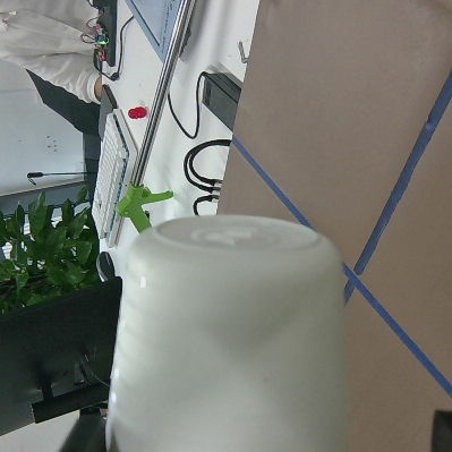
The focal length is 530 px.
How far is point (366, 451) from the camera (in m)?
0.543
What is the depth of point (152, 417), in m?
0.124
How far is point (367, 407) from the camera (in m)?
0.526
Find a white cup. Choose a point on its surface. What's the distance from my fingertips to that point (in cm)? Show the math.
Where the fingertips would meet: pixel (267, 424), depth ≈ 16.0 cm
White cup: pixel (228, 407), depth ≈ 11.9 cm
Forward = object depth - fingertip depth = 11.9 - 16.0 = -4.1 cm
Right of the fingertips ≈ -1.2 cm
Down from the fingertips ≈ -1.8 cm
Distance = √(forward² + right² + down²) = √((-4.1)² + (-1.2)² + (-1.8)²) = 4.6 cm
